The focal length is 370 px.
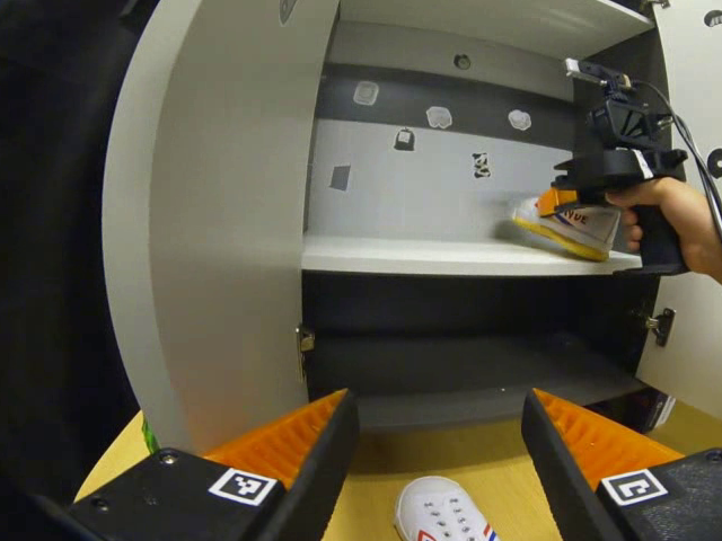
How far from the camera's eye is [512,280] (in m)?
0.57

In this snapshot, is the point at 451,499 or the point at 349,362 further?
the point at 349,362

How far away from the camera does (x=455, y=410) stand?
35.9 cm

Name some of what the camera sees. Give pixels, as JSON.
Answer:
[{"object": "shoe cabinet", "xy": [441, 255]}]

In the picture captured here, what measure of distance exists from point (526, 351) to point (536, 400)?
411 millimetres

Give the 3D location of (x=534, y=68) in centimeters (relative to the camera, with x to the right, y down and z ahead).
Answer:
(30.1, -42.5, 50.7)

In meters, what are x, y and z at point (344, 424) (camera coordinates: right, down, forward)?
(-0.010, 0.072, 0.138)

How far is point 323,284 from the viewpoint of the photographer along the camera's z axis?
1.874ft

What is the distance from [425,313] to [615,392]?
330 mm

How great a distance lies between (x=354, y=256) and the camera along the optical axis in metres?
0.33

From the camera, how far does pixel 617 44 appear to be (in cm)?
37.0

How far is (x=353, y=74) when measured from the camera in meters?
0.52

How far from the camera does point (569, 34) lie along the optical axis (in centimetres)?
40.1

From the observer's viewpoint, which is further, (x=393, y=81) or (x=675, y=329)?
(x=393, y=81)

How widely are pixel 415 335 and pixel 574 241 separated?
1.018ft

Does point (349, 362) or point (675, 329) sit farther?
point (349, 362)

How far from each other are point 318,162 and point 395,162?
0.422 ft

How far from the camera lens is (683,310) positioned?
0.30 m
